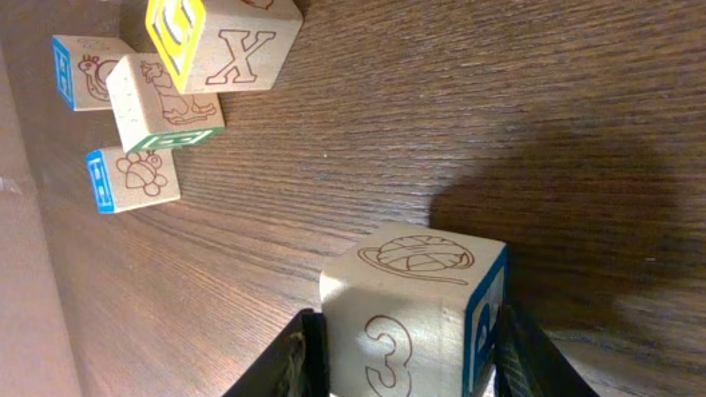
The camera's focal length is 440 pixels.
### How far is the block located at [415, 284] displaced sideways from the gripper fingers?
right 0.4 centimeters

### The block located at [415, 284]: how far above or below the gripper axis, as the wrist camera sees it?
up 1.7 centimeters

